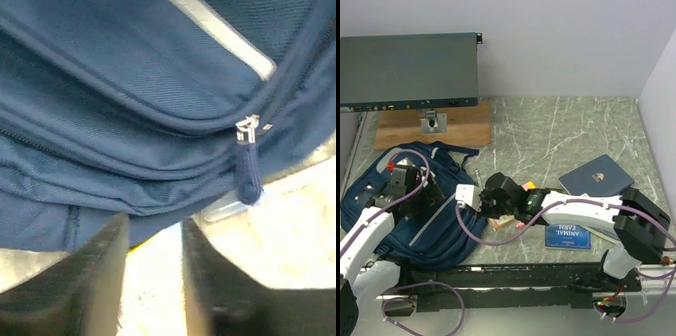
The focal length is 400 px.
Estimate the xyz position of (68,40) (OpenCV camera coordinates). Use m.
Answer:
(-0.040, -0.051, 0.159)

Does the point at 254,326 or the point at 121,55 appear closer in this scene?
the point at 254,326

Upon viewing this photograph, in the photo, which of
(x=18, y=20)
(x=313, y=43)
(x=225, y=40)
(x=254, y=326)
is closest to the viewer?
(x=254, y=326)

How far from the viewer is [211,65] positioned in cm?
17.9

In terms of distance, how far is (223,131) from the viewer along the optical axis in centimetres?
20.2

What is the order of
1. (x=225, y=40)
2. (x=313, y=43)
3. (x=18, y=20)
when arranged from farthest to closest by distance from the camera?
(x=313, y=43) → (x=225, y=40) → (x=18, y=20)

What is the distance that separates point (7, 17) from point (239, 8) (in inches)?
4.08

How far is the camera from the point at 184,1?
0.574ft

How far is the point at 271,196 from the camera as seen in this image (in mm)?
262

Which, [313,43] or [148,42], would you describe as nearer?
[148,42]

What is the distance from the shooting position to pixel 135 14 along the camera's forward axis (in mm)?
167

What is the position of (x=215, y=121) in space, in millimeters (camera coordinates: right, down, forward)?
(22, -21, 183)

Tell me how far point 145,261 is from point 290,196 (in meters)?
0.12

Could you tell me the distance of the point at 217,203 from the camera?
252mm

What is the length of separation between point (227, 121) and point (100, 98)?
0.06 metres

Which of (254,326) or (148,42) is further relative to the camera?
(148,42)

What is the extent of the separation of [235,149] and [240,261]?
0.10 m

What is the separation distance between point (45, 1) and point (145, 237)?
4.79 inches

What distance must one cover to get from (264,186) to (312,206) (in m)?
0.05

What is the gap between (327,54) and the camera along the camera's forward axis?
22.5 centimetres

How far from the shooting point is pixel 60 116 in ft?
0.56

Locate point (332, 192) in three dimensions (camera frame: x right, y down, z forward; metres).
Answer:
(0.119, 0.018, 0.285)

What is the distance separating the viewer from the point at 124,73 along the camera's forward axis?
16.6 cm
